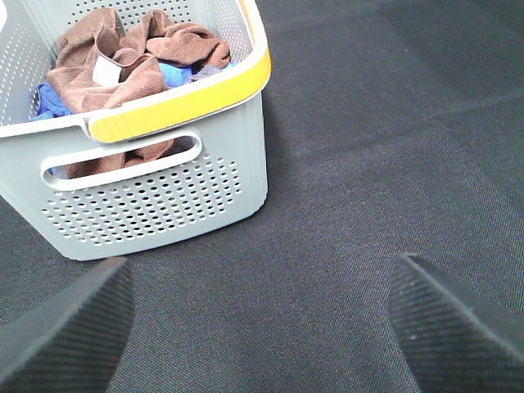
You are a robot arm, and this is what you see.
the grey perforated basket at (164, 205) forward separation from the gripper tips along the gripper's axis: 241 millimetres.
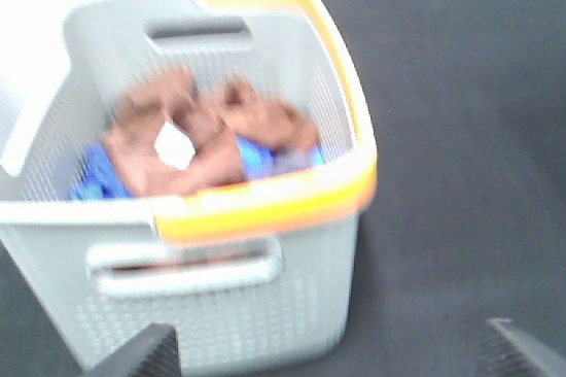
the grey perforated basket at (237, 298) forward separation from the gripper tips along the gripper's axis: 222 millimetres.
